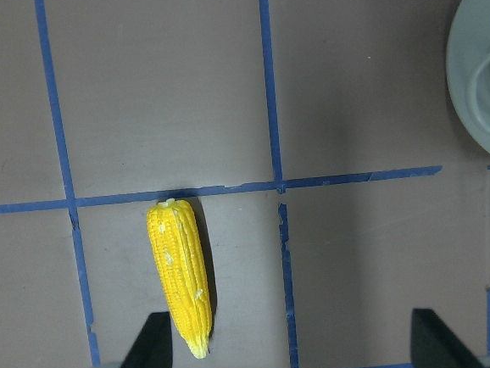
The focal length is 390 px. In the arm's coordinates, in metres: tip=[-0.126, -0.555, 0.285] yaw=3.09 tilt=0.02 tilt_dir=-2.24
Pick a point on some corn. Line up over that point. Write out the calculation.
Corn: pixel (173, 232)
Spot straight below the gripper: (267, 204)
Gap right in the image ≈ -0.099 m
Gap up in the image ≈ -0.020 m
Image right, in the arm's axes = (cos(yaw), sin(yaw)) = (cos(3.09), sin(3.09)) = (-0.999, 0.052)
Image up, in the arm's axes = (-sin(yaw), cos(yaw)) = (-0.052, -0.999)
Move = gap right · image right + gap up · image up = -0.099 · (-0.999, 0.052) + (-0.020) · (-0.052, -0.999) = (0.100, 0.015) m
Target = tip + move = (-0.126, -0.555) + (0.100, 0.015) = (-0.026, -0.540) m
Length of the move = √(0.100² + 0.015²) = 0.101 m
Already lined up (within 0.02 m)? 0.101 ≥ 0.02, so no
